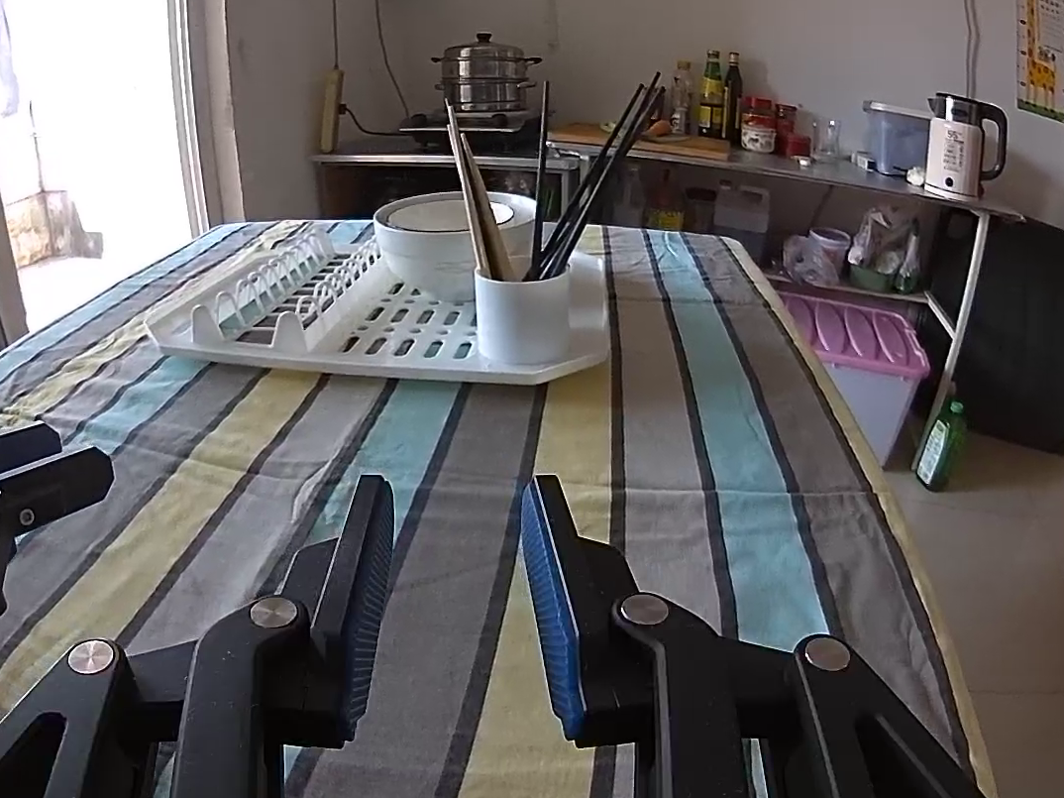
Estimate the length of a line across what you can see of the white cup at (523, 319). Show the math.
Actual size ~ 6.4 cm
Edge pixels: (477, 321), (569, 318)
Size in pixels = sqrt((569 - 477)**2 + (321 - 318)**2) = 92 px
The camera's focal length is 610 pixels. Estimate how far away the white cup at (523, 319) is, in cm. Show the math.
Depth = focal length * actual size / size in pixels = 610 * 6.4 / 92 = 42.4 cm
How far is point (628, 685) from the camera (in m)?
0.067
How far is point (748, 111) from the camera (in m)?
1.463
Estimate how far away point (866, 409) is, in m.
1.220
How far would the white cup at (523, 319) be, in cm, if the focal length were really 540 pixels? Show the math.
Depth = focal length * actual size / size in pixels = 540 * 6.4 / 92 = 37.6 cm
